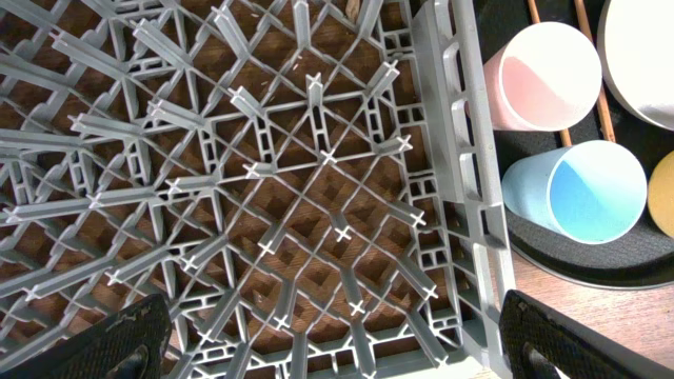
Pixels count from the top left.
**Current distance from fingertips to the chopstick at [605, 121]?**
36.5 cm

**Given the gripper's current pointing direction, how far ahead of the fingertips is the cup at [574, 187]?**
19.7 cm

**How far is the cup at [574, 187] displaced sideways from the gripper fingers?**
Right: 20.8 cm

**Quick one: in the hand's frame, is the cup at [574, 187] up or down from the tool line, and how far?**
Down: 5.7 cm

